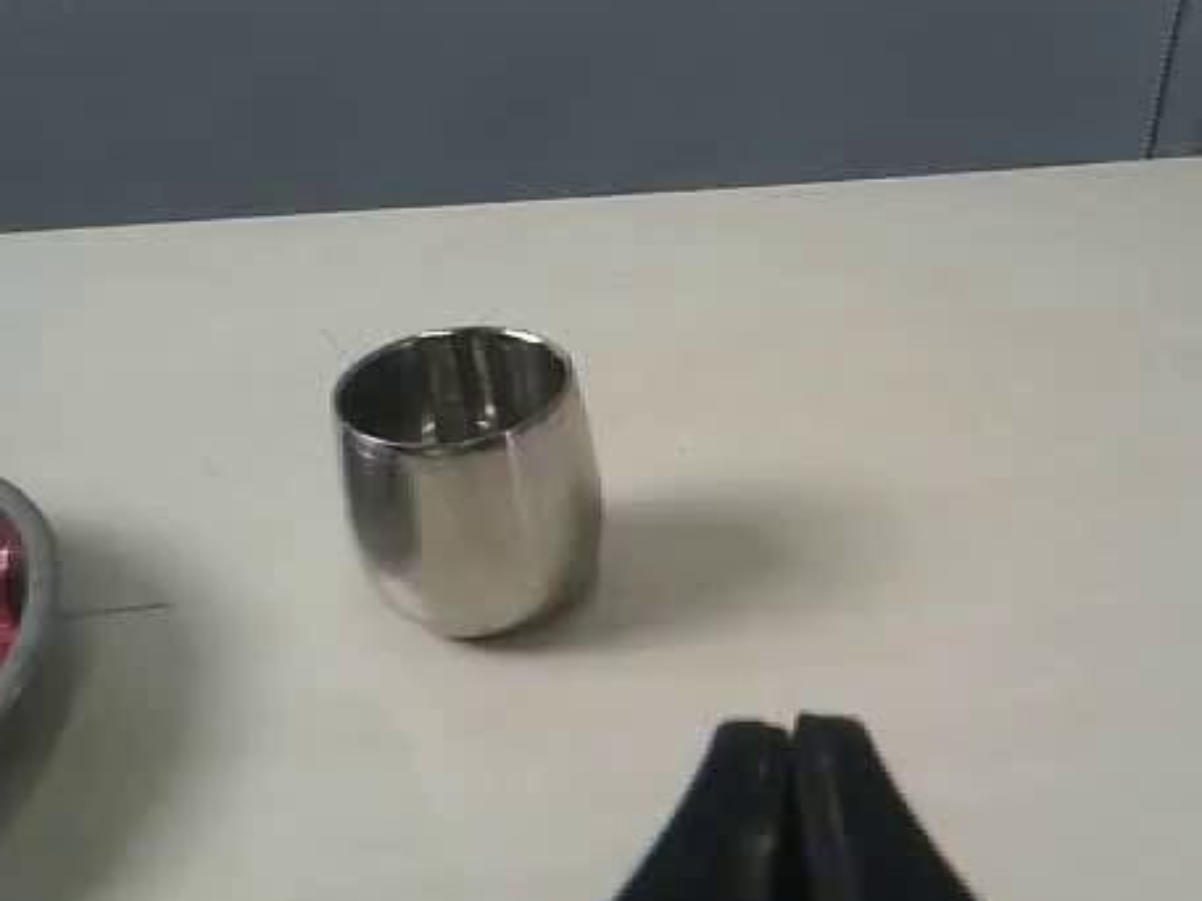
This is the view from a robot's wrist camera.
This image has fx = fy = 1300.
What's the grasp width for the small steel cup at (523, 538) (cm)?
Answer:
6.8 centimetres
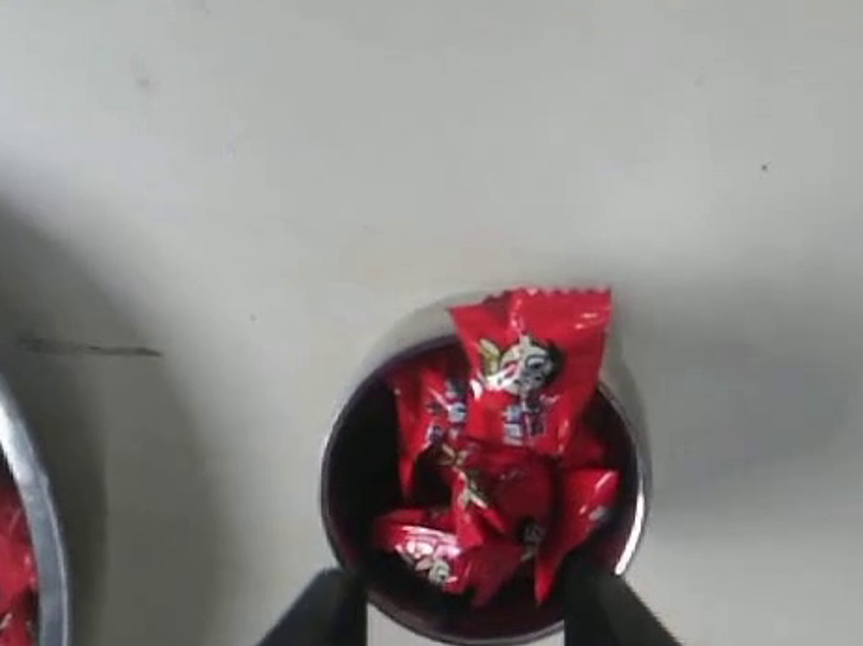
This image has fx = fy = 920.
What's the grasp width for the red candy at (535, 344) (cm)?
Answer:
2.3 centimetres
